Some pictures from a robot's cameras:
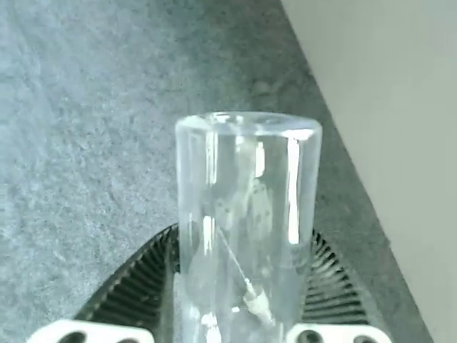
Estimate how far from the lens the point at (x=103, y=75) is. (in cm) 29.6 cm
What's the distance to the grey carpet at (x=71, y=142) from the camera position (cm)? 27.3 cm
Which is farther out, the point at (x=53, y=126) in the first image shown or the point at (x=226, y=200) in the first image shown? the point at (x=53, y=126) in the first image shown
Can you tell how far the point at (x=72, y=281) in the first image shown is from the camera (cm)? 25.3 cm
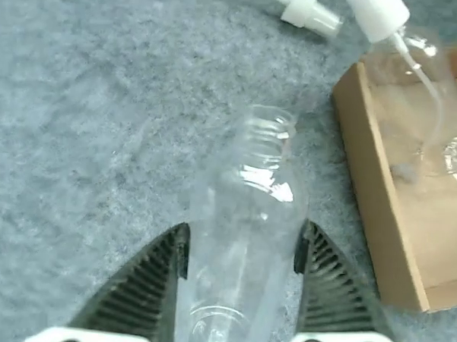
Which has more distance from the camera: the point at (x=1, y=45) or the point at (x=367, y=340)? the point at (x=1, y=45)
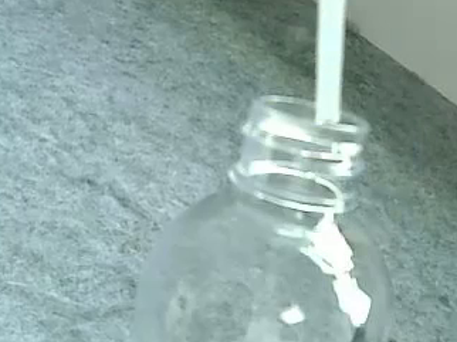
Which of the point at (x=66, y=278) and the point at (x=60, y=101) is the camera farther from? the point at (x=60, y=101)
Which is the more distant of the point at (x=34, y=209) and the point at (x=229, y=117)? the point at (x=229, y=117)
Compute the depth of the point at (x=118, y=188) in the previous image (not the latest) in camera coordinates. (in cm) 21.9 cm
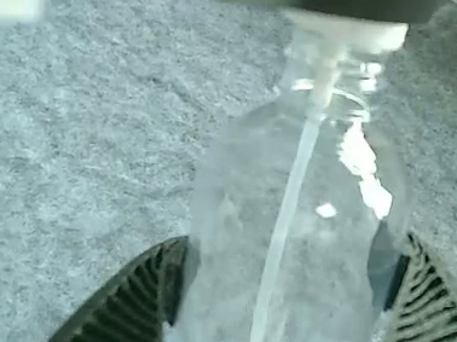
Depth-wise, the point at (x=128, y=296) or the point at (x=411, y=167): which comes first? the point at (x=128, y=296)
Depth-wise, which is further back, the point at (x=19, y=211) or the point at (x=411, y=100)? the point at (x=411, y=100)
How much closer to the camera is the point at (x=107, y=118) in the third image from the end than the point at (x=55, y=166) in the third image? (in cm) 5.6 cm
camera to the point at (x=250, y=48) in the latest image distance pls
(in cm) 32.4 cm
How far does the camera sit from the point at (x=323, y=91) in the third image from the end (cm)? 25.0 cm
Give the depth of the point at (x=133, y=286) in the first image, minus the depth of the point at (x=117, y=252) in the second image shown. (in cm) -12.2 cm
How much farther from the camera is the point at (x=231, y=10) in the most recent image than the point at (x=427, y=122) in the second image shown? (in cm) 9.3 cm
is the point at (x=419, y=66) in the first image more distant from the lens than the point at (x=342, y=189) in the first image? no
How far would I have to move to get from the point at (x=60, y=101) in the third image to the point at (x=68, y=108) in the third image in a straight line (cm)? 0.6 cm
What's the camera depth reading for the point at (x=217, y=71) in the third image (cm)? 39.0 cm
